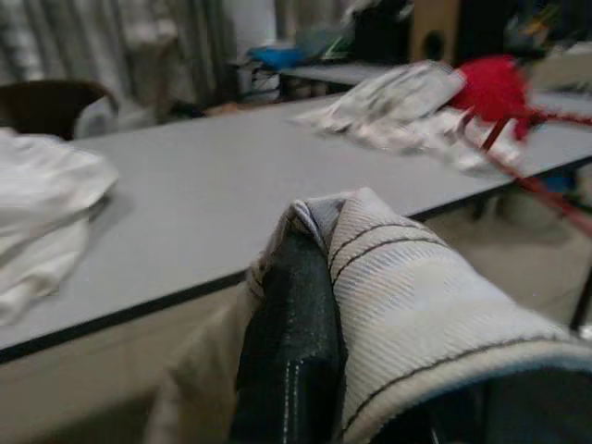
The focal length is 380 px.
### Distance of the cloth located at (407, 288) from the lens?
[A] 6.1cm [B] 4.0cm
A

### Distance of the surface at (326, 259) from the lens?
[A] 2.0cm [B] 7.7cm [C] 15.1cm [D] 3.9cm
B

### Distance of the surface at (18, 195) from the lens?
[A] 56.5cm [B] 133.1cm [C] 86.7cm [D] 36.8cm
D

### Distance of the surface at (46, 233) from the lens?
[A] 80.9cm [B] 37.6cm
B

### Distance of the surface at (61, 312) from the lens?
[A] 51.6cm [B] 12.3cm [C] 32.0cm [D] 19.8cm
C

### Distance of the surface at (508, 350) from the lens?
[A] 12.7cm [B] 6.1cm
B

